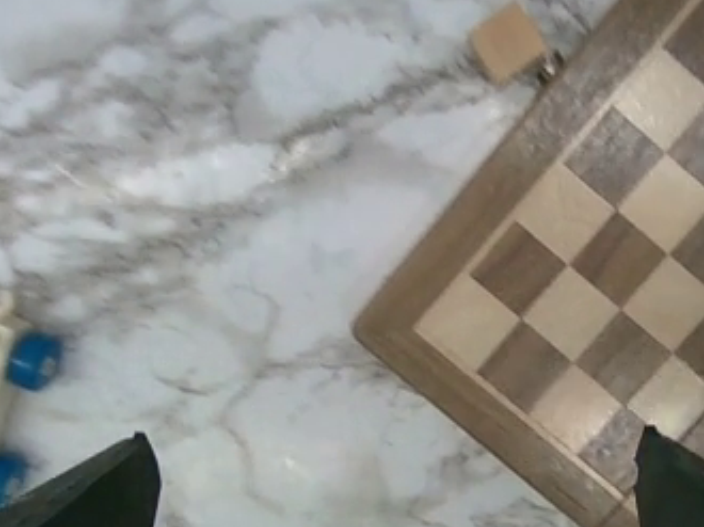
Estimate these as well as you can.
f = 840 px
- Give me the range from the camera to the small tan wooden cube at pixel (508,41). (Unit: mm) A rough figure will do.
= 345
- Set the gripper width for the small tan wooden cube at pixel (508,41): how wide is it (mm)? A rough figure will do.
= 29
